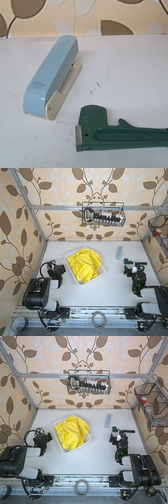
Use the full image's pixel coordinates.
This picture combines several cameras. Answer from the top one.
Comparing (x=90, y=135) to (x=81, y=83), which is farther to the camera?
(x=81, y=83)

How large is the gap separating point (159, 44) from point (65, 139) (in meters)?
0.330

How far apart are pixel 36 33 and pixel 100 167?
0.405 metres

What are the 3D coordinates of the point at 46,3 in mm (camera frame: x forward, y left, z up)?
(447, 96, 197)

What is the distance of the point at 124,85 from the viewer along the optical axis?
306 mm

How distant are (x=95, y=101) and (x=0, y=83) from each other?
0.184 m

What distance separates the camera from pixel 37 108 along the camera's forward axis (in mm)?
225

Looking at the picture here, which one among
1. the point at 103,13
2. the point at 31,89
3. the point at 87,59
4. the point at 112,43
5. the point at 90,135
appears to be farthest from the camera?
the point at 103,13

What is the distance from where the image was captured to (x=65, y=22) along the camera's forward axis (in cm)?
47.6

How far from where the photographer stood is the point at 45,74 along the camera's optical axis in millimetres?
245

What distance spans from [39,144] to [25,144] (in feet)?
0.058

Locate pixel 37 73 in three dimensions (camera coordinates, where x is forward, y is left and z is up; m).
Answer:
(0.247, 0.066, 0.015)

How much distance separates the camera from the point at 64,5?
0.451 m

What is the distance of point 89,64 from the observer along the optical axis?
14.22 inches

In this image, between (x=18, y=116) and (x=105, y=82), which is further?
(x=105, y=82)

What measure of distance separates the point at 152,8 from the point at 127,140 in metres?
0.386

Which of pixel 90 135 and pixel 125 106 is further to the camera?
pixel 125 106

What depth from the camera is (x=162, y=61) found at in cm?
36.3

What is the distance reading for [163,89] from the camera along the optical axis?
11.57 inches

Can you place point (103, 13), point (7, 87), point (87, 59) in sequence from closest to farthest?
point (7, 87) < point (87, 59) < point (103, 13)

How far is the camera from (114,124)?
242 mm

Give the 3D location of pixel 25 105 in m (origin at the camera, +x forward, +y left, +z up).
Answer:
(0.230, 0.079, -0.028)
